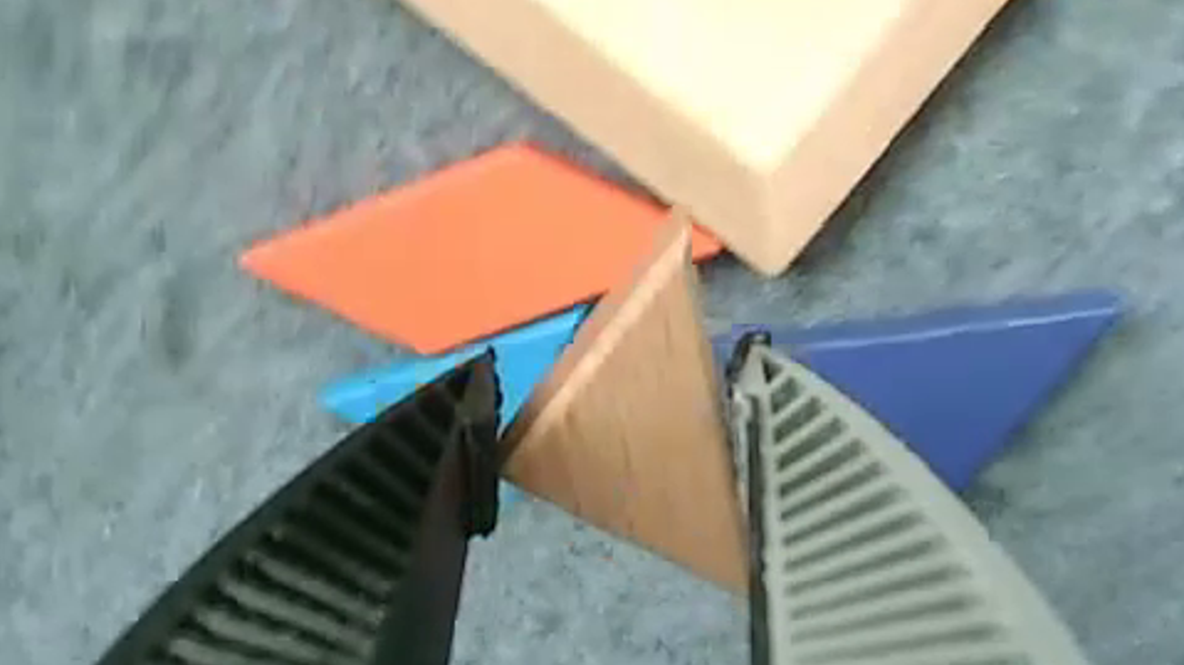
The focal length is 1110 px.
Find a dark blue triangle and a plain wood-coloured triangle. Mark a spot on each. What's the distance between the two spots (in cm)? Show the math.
Dark blue triangle: at (930, 374), depth ≈ 16.1 cm
Plain wood-coloured triangle: at (636, 421), depth ≈ 11.8 cm
Difference in the image plane ≈ 4.5 cm
Depth difference = 16.1 − 11.8 = 4.3 cm
Total distance = √(difference in the image plane² + depth difference²) = √(4.5² + 4.3²) = 6.2 cm
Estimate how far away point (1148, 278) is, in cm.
16.1
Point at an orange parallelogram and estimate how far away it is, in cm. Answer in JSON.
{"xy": [473, 248], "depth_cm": 16.7}
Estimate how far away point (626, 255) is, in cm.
16.4
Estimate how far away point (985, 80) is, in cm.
15.8
